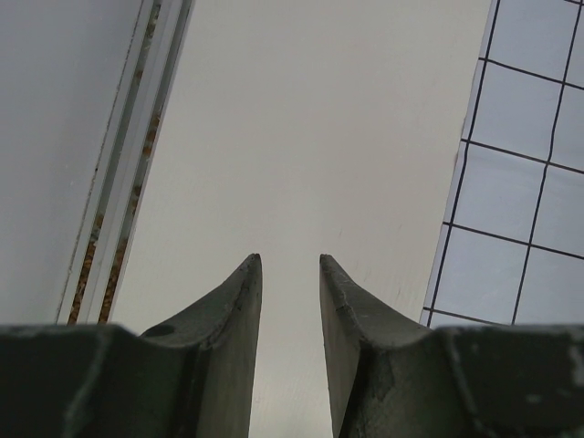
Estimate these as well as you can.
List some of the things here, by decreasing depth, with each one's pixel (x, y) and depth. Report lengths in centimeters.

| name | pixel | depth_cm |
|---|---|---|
| metal sliding track | [145, 84] | 35.5 |
| white grid cloth | [510, 250] | 33.9 |

